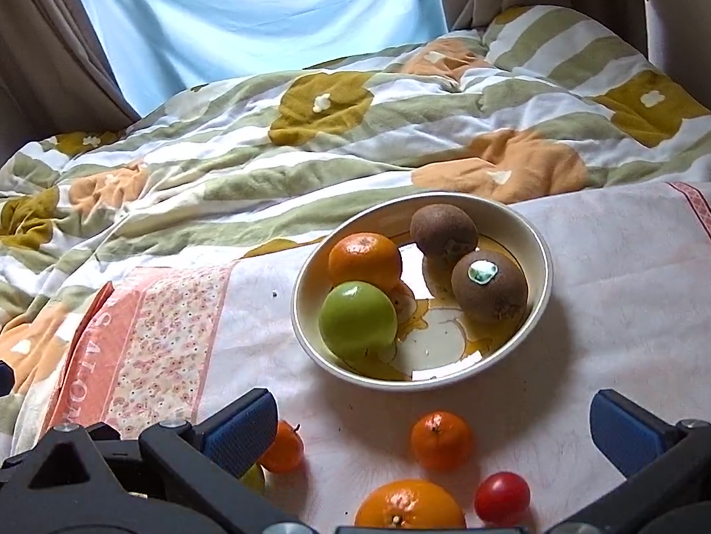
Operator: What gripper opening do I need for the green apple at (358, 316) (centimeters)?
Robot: About 5.4 centimeters.
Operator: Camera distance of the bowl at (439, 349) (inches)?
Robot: About 13.9 inches.
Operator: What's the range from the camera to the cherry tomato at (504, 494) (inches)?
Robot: About 9.9 inches.
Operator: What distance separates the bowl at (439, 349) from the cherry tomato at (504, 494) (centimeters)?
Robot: About 12.9 centimeters.
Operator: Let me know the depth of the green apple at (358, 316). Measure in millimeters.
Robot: About 331 millimeters.
